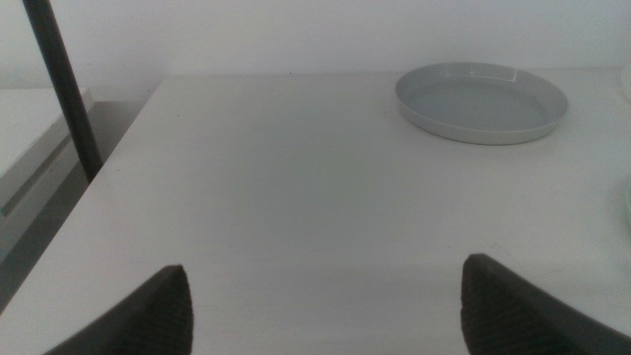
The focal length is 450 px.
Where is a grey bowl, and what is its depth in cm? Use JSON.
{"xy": [481, 101], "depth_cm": 54.1}
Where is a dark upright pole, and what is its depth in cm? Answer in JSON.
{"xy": [60, 89], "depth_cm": 39.3}
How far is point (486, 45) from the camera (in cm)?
60.0
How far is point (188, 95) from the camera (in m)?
0.58
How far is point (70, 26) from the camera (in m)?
0.58
